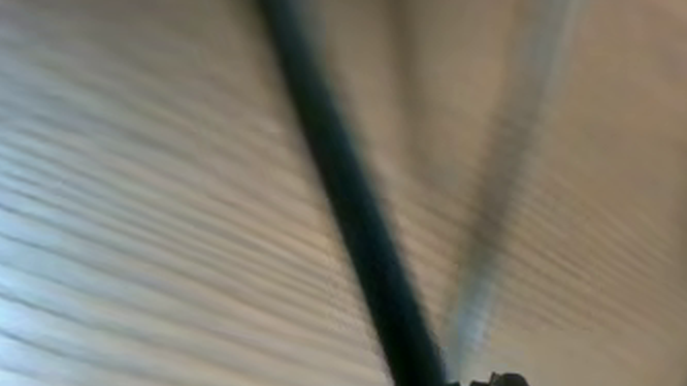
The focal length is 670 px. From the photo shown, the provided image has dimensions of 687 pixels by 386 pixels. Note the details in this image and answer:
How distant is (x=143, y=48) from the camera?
0.136 m

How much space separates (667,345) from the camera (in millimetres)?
278

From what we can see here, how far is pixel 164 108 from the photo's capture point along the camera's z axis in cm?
14.2

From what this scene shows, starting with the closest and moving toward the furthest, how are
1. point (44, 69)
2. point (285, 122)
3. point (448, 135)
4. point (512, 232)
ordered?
point (44, 69), point (285, 122), point (448, 135), point (512, 232)

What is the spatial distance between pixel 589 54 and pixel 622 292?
0.105 metres

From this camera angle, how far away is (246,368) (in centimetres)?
18.2

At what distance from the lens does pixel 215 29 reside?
5.49 inches

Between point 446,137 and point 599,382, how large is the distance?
0.151 meters

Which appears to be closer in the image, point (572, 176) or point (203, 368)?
point (203, 368)

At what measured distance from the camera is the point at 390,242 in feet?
0.603

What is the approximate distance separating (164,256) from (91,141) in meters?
0.031

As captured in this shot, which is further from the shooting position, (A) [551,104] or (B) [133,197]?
(A) [551,104]

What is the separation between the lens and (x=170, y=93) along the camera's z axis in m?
0.142

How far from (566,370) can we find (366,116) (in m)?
0.147

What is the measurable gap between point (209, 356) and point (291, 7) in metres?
0.088

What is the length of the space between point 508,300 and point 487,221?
36mm

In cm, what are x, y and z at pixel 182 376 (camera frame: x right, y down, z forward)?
(-3.8, 4.5, 17.4)

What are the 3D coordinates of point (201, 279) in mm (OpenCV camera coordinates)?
(-32, 20, 164)

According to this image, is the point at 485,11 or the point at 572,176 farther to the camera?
the point at 572,176

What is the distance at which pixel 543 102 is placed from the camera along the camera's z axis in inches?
7.26

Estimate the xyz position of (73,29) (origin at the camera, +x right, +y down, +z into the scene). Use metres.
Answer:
(-0.048, -0.030, 0.130)

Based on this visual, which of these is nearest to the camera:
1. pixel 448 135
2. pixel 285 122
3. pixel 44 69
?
pixel 44 69

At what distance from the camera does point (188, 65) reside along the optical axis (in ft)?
0.461
